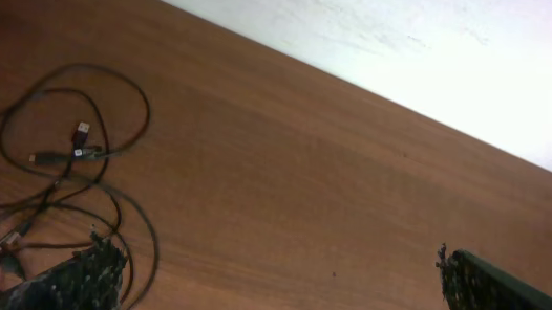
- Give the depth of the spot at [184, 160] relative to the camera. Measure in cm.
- 50 cm, roughly.
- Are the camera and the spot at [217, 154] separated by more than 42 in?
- no
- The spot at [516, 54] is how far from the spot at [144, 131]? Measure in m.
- Roughly 0.59 m in a straight line.
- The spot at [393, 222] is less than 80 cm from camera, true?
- yes
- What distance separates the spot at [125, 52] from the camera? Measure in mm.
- It's roughly 550 mm from the lens.
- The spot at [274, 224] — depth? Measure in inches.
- Roughly 20 in.
